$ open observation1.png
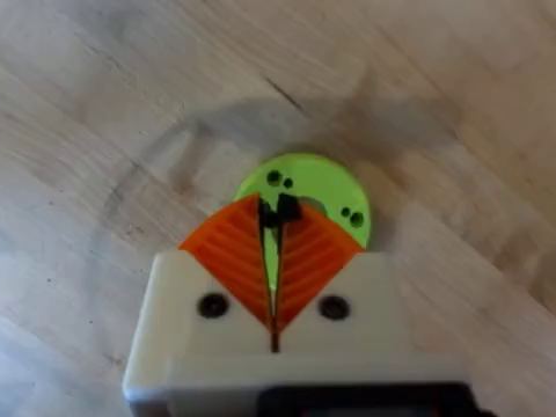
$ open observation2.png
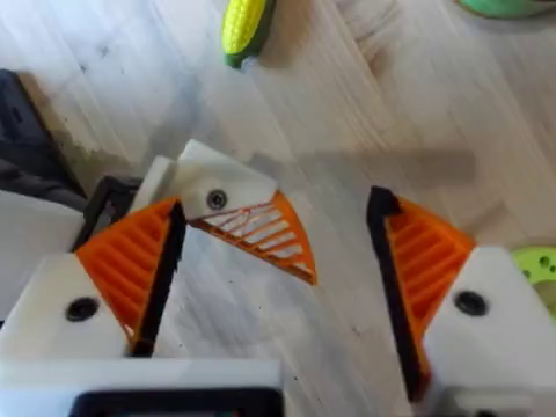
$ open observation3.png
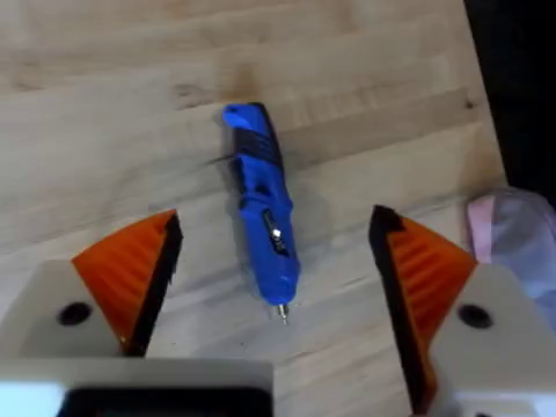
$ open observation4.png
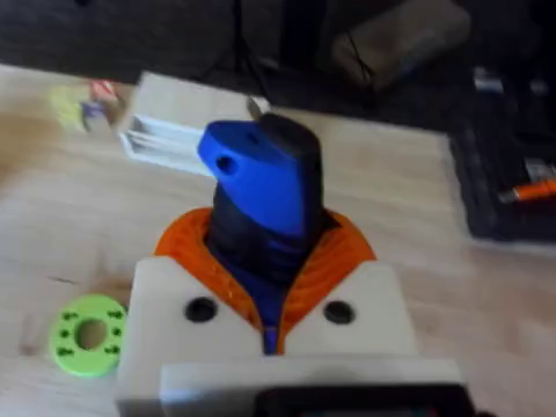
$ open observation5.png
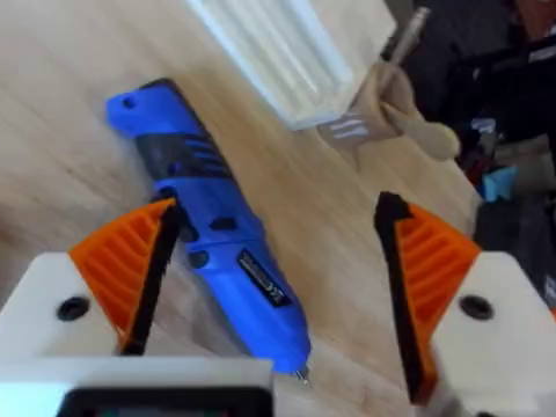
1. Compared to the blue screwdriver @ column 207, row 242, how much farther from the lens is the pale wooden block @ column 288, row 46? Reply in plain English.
The pale wooden block @ column 288, row 46 sits deeper in the scene than the blue screwdriver @ column 207, row 242, by 2.4 inches.
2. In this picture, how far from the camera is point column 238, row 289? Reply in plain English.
The z-distance from the camera to point column 238, row 289 is 10.0 inches.
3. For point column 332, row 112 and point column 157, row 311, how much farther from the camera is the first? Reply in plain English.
The depth offset of point column 332, row 112 relative to point column 157, row 311 is 2.1 inches.
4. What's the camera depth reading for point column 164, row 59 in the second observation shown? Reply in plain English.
The picture puts point column 164, row 59 in the second observation shown at a depth of 15.4 inches.
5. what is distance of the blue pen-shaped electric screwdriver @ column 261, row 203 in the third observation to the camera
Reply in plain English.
The z-distance from the camera to the blue pen-shaped electric screwdriver @ column 261, row 203 in the third observation is 16.2 inches.
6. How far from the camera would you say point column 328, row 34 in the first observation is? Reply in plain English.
The estimated depth of point column 328, row 34 in the first observation from the camera is 10.5 inches.
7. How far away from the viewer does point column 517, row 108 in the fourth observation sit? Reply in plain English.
Point column 517, row 108 in the fourth observation appears at a camera distance of 26.7 inches.
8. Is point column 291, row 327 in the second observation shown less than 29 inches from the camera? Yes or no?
Yes
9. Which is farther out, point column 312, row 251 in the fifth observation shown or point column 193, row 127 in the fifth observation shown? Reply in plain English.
Checking point column 312, row 251 in the fifth observation shown against point column 193, row 127 in the fifth observation shown, the farther from the camera turns out to be point column 312, row 251 in the fifth observation shown.
